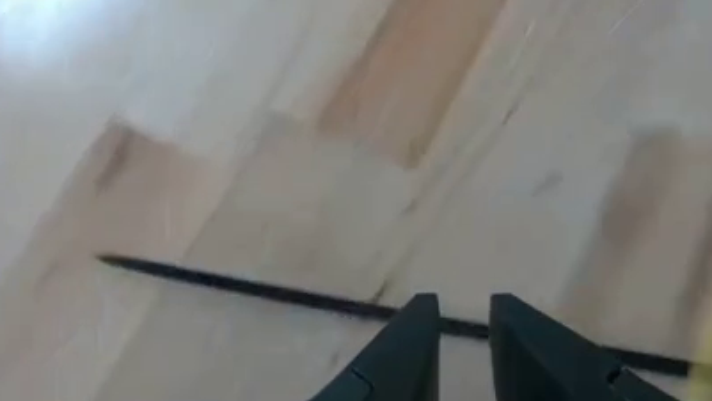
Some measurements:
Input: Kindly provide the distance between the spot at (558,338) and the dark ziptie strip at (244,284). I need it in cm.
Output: Just about 8.2 cm.
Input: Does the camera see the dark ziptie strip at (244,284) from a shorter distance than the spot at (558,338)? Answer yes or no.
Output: No.
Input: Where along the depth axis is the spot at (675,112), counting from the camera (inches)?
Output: The depth is 5.3 in.
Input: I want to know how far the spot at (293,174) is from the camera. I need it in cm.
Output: Roughly 14.9 cm from the viewpoint.
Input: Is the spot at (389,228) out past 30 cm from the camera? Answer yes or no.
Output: No.
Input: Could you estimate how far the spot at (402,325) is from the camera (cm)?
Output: The spot at (402,325) sits about 8.7 cm away.
